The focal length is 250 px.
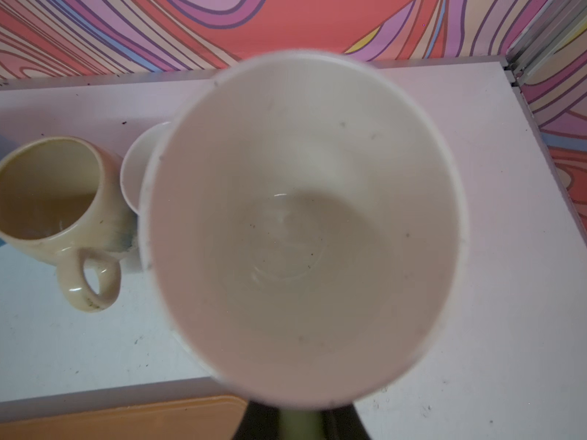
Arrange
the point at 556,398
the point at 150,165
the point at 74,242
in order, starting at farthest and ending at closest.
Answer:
the point at 556,398 → the point at 74,242 → the point at 150,165

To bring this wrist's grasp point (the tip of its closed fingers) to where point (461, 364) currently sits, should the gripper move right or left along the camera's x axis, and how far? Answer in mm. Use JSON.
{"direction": "right", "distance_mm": 158}

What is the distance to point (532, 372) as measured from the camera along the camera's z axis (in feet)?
0.756

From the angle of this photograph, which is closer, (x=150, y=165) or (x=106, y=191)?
(x=150, y=165)

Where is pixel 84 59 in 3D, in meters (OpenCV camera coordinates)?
(-0.281, -0.202, 0.335)

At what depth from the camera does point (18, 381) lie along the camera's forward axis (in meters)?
0.226

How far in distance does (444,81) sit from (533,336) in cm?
30.5

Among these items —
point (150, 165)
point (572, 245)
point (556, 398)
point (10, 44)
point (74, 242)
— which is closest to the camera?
point (150, 165)

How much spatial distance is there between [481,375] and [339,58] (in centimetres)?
29.1

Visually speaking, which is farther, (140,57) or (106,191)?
(140,57)

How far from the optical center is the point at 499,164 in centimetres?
30.0

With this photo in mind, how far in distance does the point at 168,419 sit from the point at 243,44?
40.6cm

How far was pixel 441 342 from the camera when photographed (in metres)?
0.238

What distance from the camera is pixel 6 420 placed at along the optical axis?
0.707ft

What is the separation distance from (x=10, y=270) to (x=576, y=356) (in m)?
0.570

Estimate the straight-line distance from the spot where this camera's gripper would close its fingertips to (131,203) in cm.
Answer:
16.9

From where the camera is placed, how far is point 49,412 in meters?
0.217

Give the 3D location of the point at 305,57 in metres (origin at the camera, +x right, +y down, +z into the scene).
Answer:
(0.003, -0.043, 0.069)

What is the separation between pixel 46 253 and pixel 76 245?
0.022m

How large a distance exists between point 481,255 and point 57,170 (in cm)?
42.0

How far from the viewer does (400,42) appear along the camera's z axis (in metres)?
0.351

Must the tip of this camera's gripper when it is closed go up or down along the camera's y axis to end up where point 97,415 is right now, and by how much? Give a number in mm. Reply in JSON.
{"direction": "down", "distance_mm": 108}

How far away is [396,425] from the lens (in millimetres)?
217

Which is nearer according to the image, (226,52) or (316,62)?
(316,62)

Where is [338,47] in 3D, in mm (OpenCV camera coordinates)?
(65, -230, 351)

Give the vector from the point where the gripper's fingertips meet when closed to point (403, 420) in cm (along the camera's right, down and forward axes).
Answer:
(9.6, 11.6, 12.3)

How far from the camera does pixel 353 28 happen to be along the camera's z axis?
33.2cm
